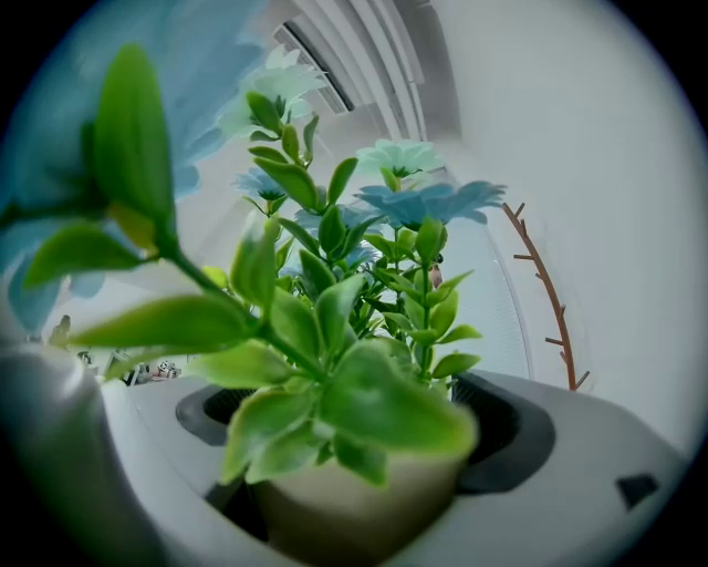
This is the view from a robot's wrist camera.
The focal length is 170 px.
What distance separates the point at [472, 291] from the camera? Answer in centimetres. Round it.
75 cm.
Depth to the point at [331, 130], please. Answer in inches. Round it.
51 in.
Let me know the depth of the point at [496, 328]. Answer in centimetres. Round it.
66 cm.
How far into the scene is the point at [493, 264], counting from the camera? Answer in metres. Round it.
0.72 m.
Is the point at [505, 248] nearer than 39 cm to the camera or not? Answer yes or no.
No.
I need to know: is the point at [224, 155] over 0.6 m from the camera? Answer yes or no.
Yes.
